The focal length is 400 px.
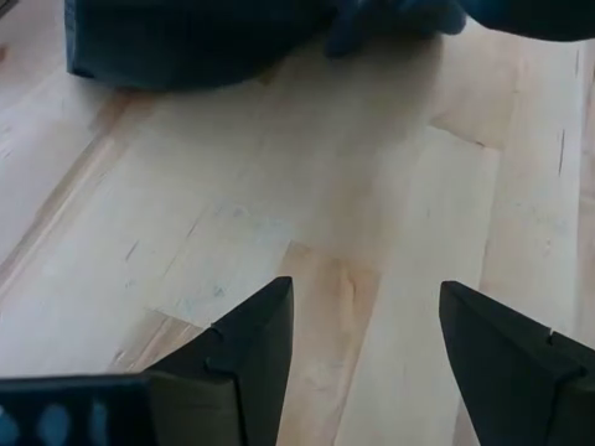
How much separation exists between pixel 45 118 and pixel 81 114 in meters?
0.015

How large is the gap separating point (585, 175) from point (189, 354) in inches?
9.15

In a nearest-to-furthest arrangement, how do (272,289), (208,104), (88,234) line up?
(272,289), (88,234), (208,104)

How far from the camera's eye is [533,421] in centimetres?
6.3

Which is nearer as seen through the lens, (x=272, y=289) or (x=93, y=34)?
(x=272, y=289)

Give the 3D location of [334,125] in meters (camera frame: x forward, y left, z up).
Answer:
(0.211, -0.020, 0.051)

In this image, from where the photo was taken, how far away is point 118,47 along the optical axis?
0.185m

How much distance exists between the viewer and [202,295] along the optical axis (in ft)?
0.553

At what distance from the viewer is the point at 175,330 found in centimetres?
16.2

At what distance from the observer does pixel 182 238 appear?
0.178 m

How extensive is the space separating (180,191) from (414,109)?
0.132 meters

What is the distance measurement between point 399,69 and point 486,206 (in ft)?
0.317

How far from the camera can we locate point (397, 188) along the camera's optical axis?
197mm

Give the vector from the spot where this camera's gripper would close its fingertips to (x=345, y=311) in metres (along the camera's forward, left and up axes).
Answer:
(0.061, 0.000, -0.018)

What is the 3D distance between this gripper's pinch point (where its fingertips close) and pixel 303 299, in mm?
66

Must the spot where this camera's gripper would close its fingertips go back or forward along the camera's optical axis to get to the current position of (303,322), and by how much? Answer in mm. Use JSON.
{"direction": "forward", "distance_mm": 58}

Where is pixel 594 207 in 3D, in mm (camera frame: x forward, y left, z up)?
(200, -159, 8)

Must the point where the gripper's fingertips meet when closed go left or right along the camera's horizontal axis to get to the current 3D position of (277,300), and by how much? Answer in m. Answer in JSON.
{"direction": "left", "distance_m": 0.025}

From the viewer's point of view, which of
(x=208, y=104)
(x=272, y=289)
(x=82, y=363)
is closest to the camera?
(x=272, y=289)

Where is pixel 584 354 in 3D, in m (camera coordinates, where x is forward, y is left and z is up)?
(0.062, -0.048, -0.022)

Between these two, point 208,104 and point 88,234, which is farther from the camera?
point 208,104

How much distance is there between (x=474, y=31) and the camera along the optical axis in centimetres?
25.3

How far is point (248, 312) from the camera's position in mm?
84

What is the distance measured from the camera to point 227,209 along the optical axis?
186mm

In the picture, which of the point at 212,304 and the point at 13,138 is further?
the point at 13,138

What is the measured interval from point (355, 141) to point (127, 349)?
0.140 meters

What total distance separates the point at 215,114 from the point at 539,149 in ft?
0.586
